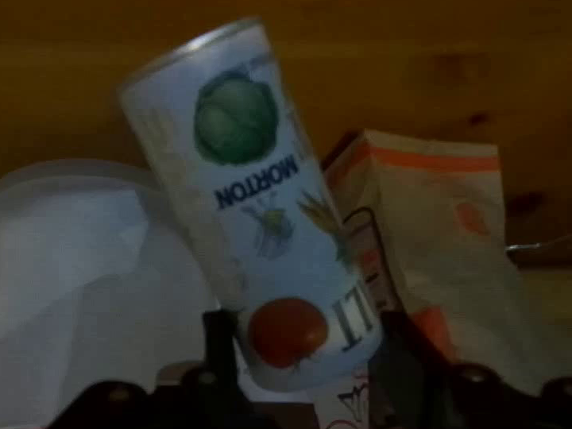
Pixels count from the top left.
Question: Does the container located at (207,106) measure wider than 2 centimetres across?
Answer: yes

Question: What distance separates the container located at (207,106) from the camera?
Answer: 5.0 inches

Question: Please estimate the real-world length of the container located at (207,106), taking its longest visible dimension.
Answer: 3.4 inches

